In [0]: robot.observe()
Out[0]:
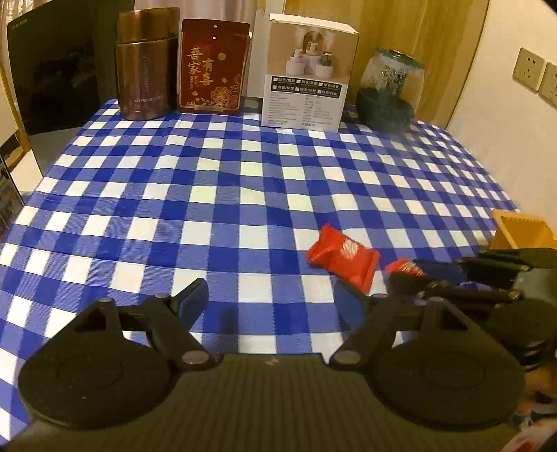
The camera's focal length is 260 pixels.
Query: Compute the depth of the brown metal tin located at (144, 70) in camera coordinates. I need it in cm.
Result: 32.6
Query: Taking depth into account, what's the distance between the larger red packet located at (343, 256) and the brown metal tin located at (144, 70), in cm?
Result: 39.0
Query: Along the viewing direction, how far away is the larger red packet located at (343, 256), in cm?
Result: 21.9
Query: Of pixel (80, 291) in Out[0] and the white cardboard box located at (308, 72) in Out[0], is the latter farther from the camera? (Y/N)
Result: Y
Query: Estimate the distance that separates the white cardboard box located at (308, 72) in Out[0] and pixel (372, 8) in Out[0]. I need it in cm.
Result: 25.2
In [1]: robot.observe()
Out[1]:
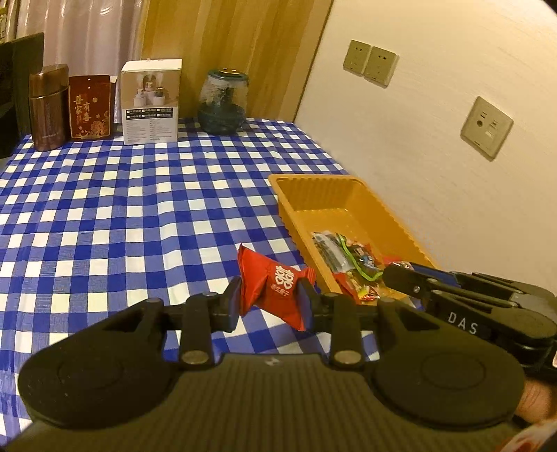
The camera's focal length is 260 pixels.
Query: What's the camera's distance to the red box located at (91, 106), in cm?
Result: 44.8
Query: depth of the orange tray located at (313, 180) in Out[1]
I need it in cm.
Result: 46.5
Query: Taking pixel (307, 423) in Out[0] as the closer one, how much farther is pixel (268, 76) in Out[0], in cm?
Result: 31.4
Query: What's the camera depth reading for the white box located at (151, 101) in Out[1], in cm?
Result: 48.1
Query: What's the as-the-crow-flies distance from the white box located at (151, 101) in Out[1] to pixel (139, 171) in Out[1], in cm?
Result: 16.4
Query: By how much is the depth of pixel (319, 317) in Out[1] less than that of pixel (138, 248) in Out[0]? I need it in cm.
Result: 12.3
